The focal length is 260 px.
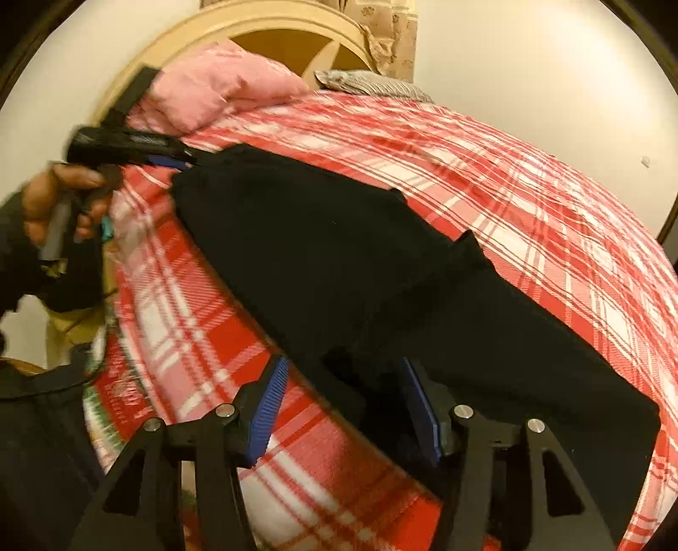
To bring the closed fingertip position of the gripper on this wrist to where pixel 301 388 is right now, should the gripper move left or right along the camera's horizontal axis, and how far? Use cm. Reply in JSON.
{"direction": "left", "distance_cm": 2.4}

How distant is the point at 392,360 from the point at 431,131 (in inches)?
23.75

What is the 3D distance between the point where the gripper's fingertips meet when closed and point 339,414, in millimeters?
30

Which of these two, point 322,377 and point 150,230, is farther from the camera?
point 150,230

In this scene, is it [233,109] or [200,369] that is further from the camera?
[233,109]

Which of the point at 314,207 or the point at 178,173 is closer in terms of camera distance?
the point at 314,207

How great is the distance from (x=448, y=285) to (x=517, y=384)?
0.078 metres

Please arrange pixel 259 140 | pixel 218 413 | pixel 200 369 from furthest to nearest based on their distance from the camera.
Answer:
pixel 259 140, pixel 200 369, pixel 218 413

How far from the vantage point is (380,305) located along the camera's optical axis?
0.496 ft

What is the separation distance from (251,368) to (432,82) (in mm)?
2323

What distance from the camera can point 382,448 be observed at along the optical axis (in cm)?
11.6

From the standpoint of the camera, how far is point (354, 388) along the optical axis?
5.13 inches

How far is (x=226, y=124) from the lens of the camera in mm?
481

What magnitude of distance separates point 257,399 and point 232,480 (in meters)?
0.037

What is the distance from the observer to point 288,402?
134mm

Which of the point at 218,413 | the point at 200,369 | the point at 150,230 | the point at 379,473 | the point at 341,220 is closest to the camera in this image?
the point at 218,413

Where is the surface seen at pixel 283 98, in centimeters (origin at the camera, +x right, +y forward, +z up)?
(-18.4, 64.4, 61.3)

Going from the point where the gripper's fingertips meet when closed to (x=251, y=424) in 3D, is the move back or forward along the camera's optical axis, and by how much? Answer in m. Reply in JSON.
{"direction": "back", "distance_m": 0.058}

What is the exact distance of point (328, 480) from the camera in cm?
10.7

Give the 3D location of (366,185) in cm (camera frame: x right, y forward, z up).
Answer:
(2.4, 23.6, 10.3)

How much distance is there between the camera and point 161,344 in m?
0.158

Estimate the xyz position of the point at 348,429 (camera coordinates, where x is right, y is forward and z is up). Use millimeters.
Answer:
(3, 125, -73)

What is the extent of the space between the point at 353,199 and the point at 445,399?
18.3 centimetres

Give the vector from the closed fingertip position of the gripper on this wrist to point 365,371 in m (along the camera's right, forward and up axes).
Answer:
(0.011, 0.001, -0.005)

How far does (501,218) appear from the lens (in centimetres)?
26.8

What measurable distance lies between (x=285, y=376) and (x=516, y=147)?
1.018 metres

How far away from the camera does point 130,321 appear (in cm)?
16.9
